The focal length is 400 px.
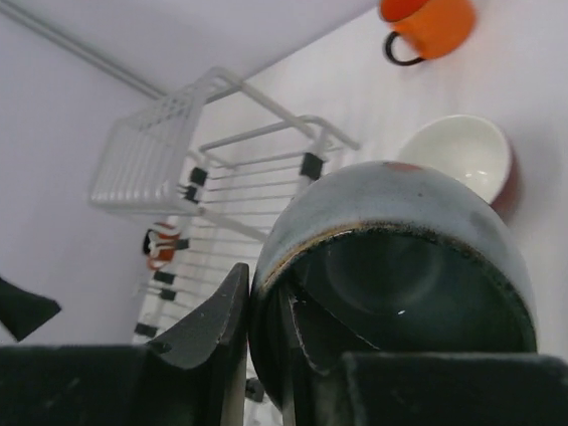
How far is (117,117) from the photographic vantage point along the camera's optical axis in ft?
3.040

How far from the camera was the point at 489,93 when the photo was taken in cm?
43.8

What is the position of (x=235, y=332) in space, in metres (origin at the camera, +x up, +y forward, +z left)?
(-0.025, 0.083, 0.010)

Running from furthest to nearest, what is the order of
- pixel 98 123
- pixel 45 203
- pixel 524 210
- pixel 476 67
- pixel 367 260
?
pixel 98 123 → pixel 45 203 → pixel 476 67 → pixel 524 210 → pixel 367 260

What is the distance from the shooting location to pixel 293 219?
121 millimetres

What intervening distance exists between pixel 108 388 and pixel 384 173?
104mm

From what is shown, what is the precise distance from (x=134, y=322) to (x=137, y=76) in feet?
1.926

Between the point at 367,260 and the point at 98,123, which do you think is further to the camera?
the point at 98,123

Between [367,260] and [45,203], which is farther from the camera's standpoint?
[45,203]

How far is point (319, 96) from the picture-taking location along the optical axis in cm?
66.8

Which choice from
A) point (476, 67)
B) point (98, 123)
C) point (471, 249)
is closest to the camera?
point (471, 249)

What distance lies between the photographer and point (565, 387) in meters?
0.033

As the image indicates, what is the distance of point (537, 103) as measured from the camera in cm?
39.5

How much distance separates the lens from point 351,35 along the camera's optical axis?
2.179 feet

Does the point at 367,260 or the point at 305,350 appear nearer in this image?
the point at 305,350

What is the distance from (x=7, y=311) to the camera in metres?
0.364

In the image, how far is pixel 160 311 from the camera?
2.189 feet

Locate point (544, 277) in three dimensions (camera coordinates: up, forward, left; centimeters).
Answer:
(-5.5, 33.7, -22.1)

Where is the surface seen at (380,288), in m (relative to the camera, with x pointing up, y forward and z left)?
(-0.033, 0.169, -0.041)

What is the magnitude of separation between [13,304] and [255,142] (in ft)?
1.646

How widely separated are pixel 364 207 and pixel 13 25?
3.238 feet

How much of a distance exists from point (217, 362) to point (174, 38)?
34.01 inches

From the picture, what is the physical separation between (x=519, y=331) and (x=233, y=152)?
73.6cm
